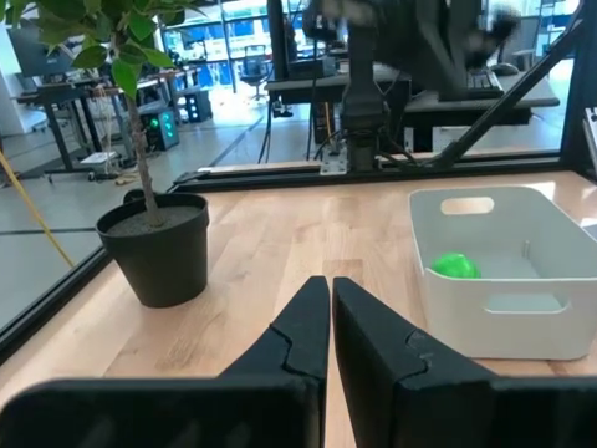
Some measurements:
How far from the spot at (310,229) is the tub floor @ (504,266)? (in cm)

25.8cm

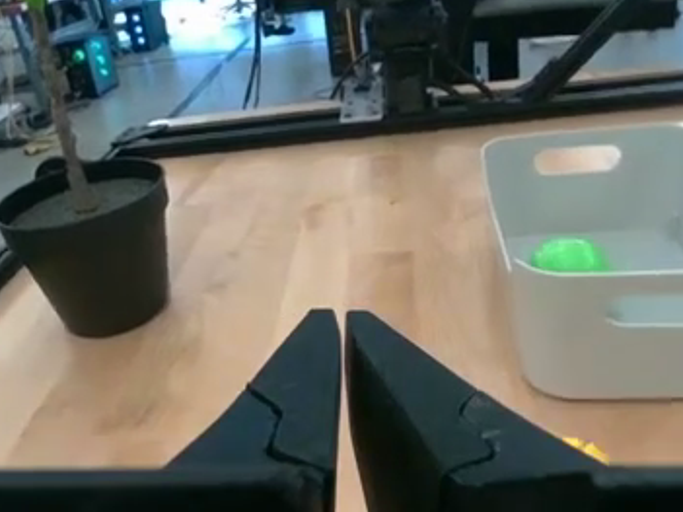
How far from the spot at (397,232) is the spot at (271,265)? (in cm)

10.8cm

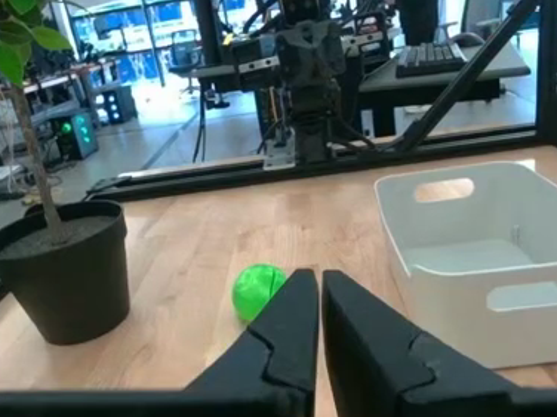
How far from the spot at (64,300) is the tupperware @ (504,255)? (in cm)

39.1cm

